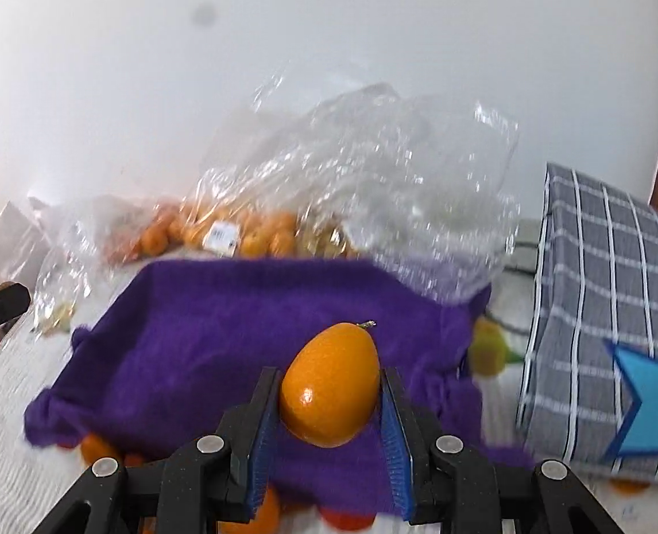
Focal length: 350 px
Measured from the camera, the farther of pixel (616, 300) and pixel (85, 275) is pixel (85, 275).
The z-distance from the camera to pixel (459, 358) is 8.8in.
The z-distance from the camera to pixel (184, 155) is 19.2in.
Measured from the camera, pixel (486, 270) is 10.5in away.
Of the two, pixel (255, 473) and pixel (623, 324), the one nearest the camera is pixel (255, 473).
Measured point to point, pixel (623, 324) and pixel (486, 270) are 5.5in apart.
